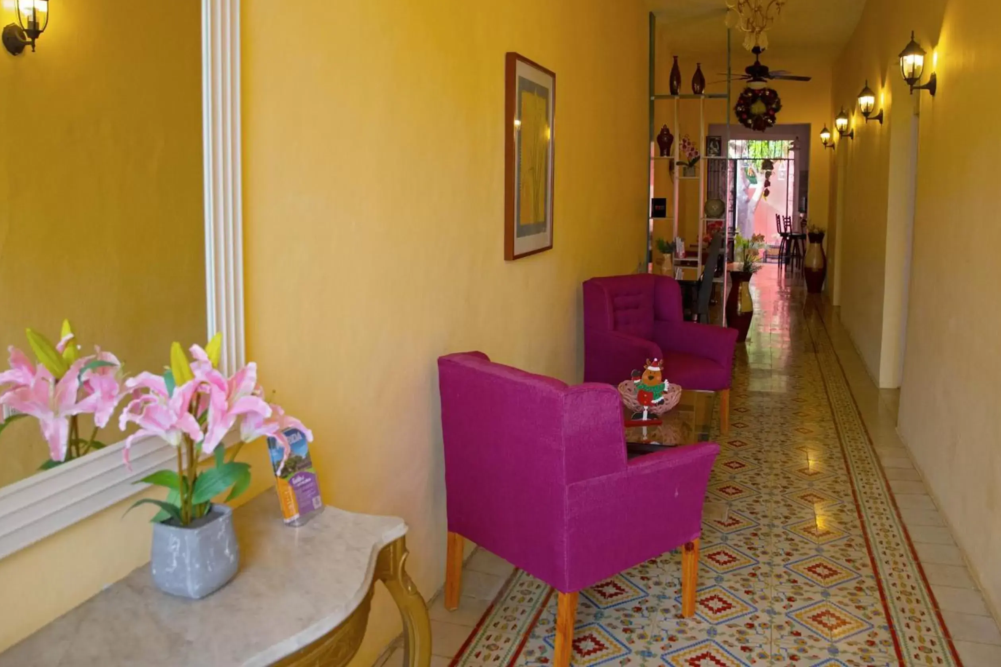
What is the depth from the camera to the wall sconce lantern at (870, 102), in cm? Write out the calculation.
Edges: (864, 85), (882, 124)
Actual size across the line of sight: about 38.9 cm
Size in pixels = sqrt((882 - 864)^2 + (124 - 85)^2) = 43 px
Focal length: about 820 px
Distance from the camera = focal length * actual size / size in pixels = 820 * 38.9 / 43 = 741.8 cm
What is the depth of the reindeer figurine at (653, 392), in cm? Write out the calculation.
Edges: (649, 358), (649, 417)
Actual size across the line of sight: about 28.9 cm
Size in pixels = 417 - 358 = 59 px
Distance from the camera = focal length * actual size / size in pixels = 820 * 28.9 / 59 = 401.7 cm
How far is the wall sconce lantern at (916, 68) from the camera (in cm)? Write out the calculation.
Edges: (910, 33), (936, 92)
Actual size across the line of sight: about 38.6 cm
Size in pixels = sqrt((936 - 910)^2 + (92 - 33)^2) = 64 px
Distance from the camera = focal length * actual size / size in pixels = 820 * 38.6 / 64 = 494.6 cm
